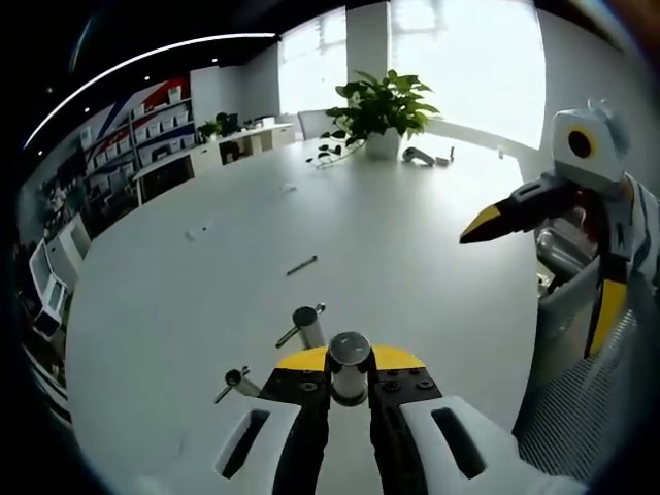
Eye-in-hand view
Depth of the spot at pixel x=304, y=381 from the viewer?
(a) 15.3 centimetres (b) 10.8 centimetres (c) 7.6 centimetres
(c) 7.6 centimetres
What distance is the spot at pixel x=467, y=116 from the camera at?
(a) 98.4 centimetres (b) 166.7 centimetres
(b) 166.7 centimetres
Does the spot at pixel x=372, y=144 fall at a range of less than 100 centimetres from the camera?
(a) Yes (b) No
(a) Yes
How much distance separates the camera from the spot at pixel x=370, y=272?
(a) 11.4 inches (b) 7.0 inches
(a) 11.4 inches
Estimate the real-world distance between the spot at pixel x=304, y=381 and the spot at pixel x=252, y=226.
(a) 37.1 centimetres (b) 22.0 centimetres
(a) 37.1 centimetres
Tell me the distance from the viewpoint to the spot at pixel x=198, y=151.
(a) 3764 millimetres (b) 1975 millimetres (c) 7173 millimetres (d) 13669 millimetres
(b) 1975 millimetres
